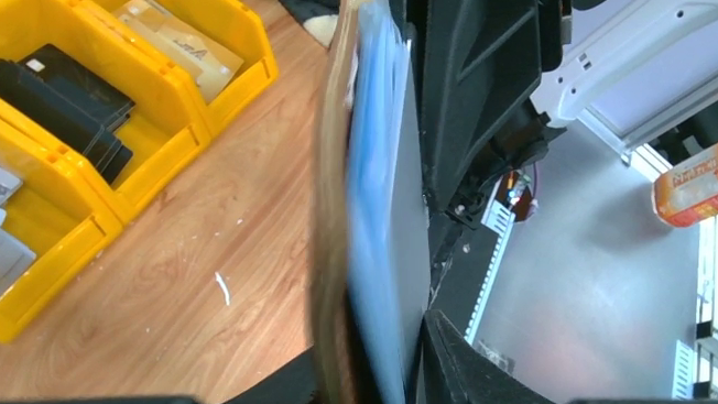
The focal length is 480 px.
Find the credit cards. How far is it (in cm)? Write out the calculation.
Pixel: (61, 99)
Endpoints: (17, 61), (121, 142)
Size in pixels = sqrt((121 - 17)^2 + (142 - 61)^2) = 132 px
True size ≈ 11.7 cm
Depth = focal length * true size / size in pixels = 480 * 11.7 / 132 = 42.5 cm
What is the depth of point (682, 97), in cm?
77.1
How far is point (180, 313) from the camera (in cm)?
42.0
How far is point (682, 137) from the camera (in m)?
2.20
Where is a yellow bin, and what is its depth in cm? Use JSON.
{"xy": [83, 242], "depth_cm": 36.8}
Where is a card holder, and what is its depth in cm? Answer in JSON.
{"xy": [329, 205], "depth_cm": 7.6}
